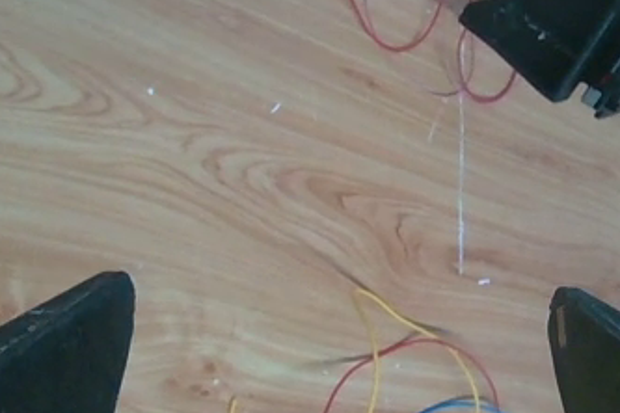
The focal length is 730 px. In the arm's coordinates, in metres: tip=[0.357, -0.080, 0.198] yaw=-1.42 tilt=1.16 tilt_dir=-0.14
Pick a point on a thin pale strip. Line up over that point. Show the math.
Thin pale strip: at (460, 229)
Going straight down, the gripper lands at: (97, 318)
Gap right in the image ≈ 0.205 m
Gap up in the image ≈ 0.060 m
Image right, in the arm's axes = (cos(yaw), sin(yaw)) = (cos(-1.42), sin(-1.42)) = (0.150, -0.989)
Image up, in the arm's axes = (-sin(yaw), cos(yaw)) = (0.989, 0.150)
Move = gap right × image right + gap up × image up = 0.205 × (0.150, -0.989) + 0.060 × (0.989, 0.150) = (0.090, -0.194) m
New position = tip + move = (0.357, -0.080) + (0.090, -0.194) = (0.447, -0.274) m
Length of the move = √(0.090² + (-0.194)²) = 0.214 m
Lined up before moving (within 0.02 m)? 0.214 ≥ 0.02, so no
